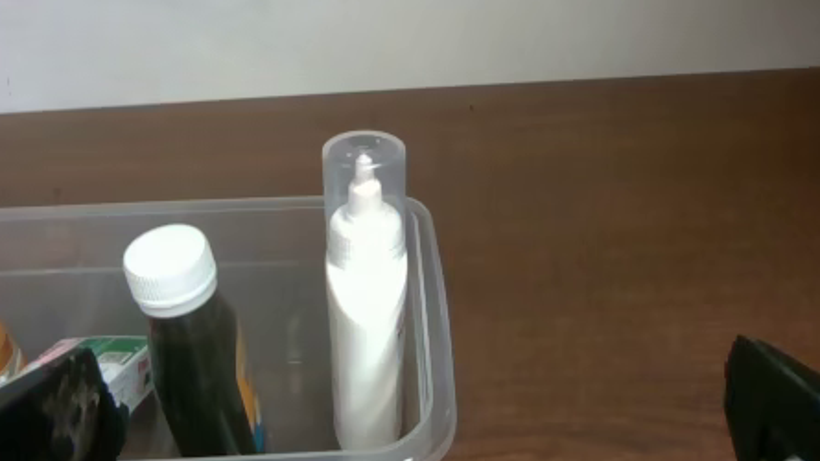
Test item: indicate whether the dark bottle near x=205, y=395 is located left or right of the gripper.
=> left
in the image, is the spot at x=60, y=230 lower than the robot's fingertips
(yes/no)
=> No.
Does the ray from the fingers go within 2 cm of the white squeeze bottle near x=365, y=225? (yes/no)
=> No.
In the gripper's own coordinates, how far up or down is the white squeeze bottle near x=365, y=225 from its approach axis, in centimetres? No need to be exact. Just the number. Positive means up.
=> -4
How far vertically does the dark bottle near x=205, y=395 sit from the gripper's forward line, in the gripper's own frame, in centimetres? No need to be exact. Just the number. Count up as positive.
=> -9
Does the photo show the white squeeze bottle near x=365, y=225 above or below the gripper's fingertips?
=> Above.
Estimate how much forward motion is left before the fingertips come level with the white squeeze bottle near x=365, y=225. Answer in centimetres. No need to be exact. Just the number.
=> 11
